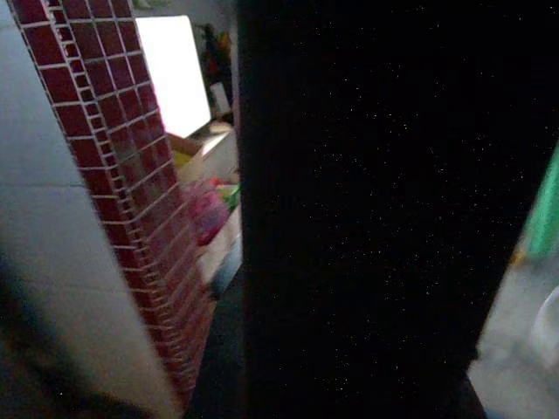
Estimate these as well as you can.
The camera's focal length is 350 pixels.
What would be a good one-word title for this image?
Obstructed
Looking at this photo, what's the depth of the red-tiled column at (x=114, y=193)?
approximately 53.5 cm
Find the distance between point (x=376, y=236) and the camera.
approximately 6.5 cm
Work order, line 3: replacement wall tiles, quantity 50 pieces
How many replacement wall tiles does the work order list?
The work order lists 50 pieces.
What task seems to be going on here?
No clear task visible
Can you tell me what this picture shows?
A large black shape blocks much of a dim view, with a red-tiled column on the left and a bright white panel, a pink plastic-looking item and other clutter behind it.
